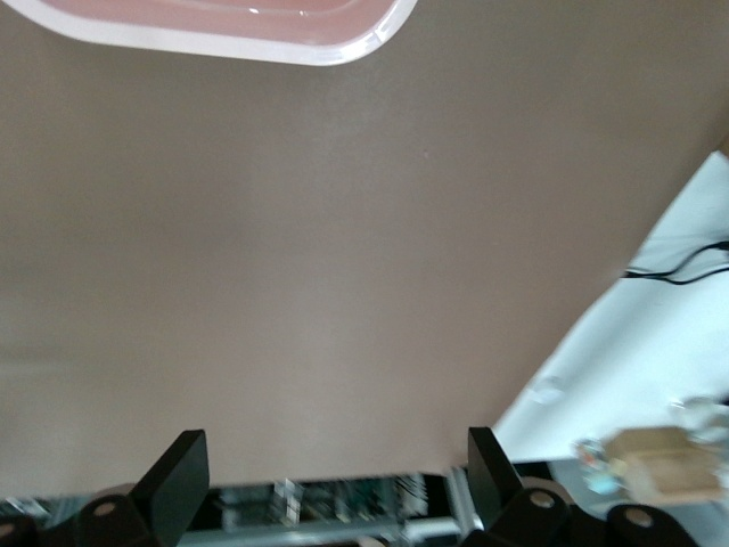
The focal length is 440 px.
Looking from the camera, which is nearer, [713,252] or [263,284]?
[263,284]

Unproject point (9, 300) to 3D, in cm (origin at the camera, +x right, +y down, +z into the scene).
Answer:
(-45.2, 3.2, 55.2)

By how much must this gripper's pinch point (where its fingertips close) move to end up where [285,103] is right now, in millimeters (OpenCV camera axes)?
(-68, -224, 256)

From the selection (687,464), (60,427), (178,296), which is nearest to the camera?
(178,296)

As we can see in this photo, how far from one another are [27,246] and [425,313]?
51.6 cm

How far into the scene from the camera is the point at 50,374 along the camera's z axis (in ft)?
2.186

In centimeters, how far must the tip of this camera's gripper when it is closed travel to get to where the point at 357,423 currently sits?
77.7

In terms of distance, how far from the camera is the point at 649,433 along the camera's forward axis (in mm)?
1119

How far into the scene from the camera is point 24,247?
49.9cm

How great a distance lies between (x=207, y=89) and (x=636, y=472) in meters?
1.241

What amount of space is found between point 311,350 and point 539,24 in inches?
20.66

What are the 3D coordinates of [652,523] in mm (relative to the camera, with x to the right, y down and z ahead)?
(60, 52, 91)

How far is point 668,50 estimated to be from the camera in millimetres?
429

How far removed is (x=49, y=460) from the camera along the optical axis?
2.804ft

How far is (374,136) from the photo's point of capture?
45.6 centimetres

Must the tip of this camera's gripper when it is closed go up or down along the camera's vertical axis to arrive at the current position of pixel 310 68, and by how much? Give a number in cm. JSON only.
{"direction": "up", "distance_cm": 24.8}

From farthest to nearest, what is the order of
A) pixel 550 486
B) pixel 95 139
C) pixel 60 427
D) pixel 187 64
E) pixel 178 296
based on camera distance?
1. pixel 60 427
2. pixel 178 296
3. pixel 95 139
4. pixel 187 64
5. pixel 550 486

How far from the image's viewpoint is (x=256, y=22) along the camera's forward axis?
0.849 feet

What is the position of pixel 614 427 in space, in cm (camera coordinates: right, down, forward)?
(61.7, 38.1, 109.1)

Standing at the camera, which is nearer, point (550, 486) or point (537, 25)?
point (550, 486)

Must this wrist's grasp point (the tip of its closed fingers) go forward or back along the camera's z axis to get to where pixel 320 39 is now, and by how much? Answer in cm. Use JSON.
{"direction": "forward", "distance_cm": 9.3}

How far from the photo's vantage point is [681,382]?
95.6 cm

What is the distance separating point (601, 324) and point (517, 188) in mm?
373

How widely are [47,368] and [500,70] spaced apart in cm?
73.6

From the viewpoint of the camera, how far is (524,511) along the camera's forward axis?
10.0cm

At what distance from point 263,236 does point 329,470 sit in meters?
0.729
